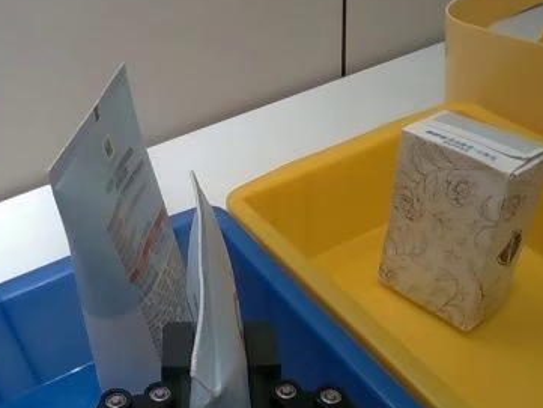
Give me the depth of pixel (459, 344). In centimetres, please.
32.1
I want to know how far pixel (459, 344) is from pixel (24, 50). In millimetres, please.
348
